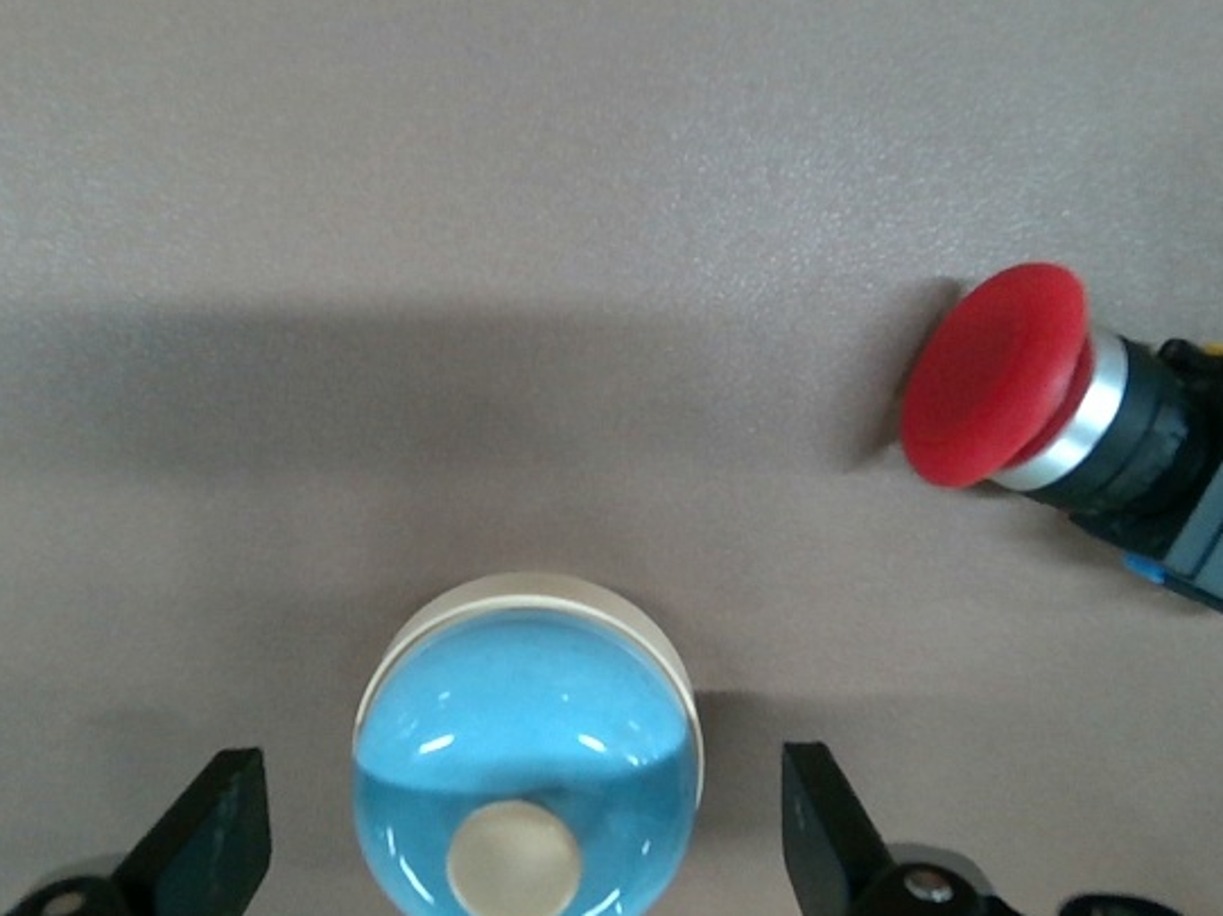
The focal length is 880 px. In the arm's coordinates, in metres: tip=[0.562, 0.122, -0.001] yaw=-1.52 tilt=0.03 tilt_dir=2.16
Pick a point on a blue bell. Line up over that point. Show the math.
Blue bell: pixel (525, 799)
Going straight down, the gripper lands at: (523, 760)
Gap right in the picture ≈ 0.004 m
Gap up in the picture ≈ 0.011 m, after correcting for the viewing angle (in raw pixels, the point is below the landing spot)
Picture right, in the arm's axes = (cos(yaw), sin(yaw)) = (cos(-1.52), sin(-1.52)) = (0.051, -0.999)
Picture up, in the arm's axes = (-sin(yaw), cos(yaw)) = (0.999, 0.051)
Move = gap right · picture right + gap up · picture up = 0.004 · (0.051, -0.999) + 0.011 · (0.999, 0.051) = (0.011, -0.003) m
Target = tip + move = (0.562, 0.122) + (0.011, -0.003) = (0.573, 0.119) m
Distance to move = √(0.011² + (-0.003)²) = 0.011 m
Lined up before the move (within 0.02 m)? 0.011 < 0.02, so yes
